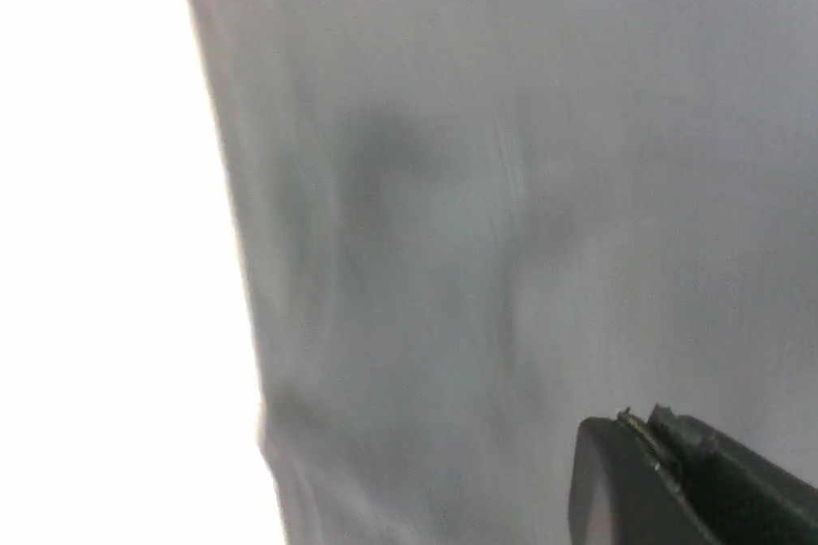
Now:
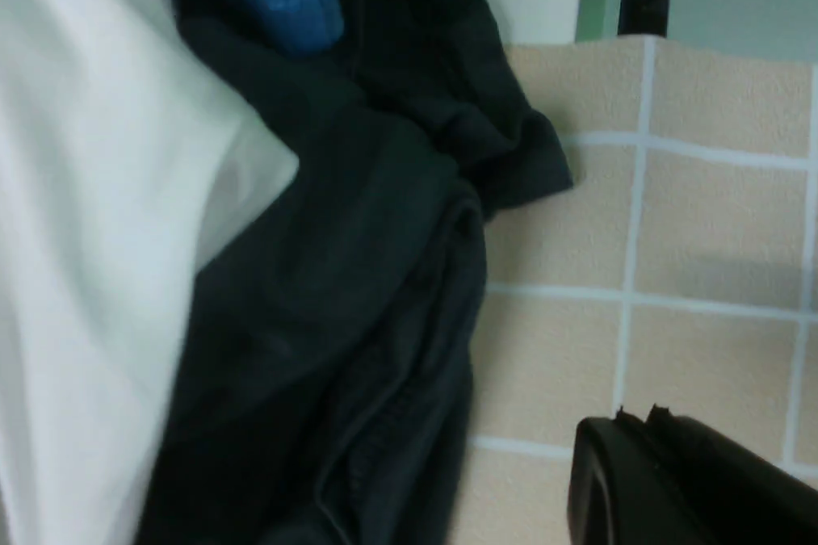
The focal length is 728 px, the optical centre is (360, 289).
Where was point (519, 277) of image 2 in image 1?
out of view
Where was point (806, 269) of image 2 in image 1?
out of view
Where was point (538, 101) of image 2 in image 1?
out of view
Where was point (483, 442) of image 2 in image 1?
out of view
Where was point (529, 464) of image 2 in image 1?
out of view
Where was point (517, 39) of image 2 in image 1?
out of view
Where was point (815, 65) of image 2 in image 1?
out of view
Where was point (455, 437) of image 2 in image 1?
out of view
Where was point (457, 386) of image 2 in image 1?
out of view
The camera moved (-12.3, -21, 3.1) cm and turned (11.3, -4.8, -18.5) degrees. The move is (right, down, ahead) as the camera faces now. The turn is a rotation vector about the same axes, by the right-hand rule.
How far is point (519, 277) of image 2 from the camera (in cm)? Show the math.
In image 1: out of view, so can't triangulate
Depth ≈ 18.1 cm
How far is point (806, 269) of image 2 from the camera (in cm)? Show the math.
In image 1: out of view, so can't triangulate
Depth ≈ 18.0 cm
